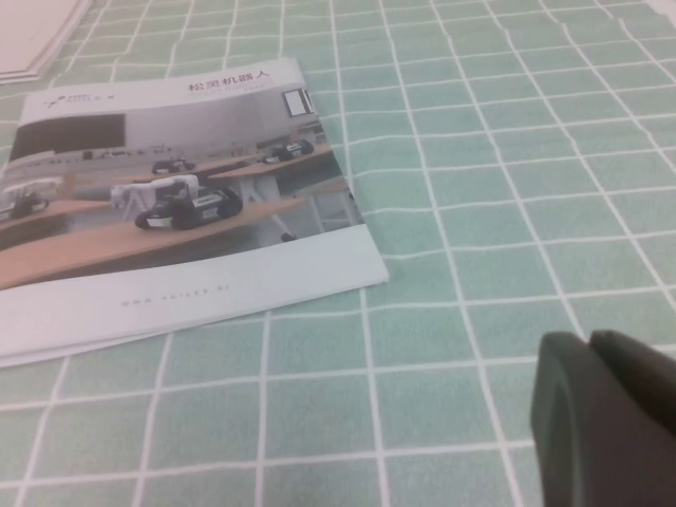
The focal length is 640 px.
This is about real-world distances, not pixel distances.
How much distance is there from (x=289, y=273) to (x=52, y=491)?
113 mm

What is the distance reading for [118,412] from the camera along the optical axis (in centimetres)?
21.8

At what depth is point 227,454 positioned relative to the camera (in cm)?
20.3

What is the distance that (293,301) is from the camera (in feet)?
0.813

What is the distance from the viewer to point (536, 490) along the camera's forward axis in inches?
7.31

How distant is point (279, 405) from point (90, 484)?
63 millimetres

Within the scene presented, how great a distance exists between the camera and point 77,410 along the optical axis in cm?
21.7

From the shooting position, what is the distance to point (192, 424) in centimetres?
21.2

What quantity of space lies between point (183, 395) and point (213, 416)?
1.5 cm

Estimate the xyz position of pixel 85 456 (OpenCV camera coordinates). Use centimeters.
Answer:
(-7.9, 6.3, 20.7)

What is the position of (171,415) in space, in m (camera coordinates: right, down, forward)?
(-0.053, 0.052, 0.216)

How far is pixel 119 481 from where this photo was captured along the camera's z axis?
0.200 m

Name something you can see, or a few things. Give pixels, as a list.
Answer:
- robot booklet [158, 211]

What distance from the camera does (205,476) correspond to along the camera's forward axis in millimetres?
198
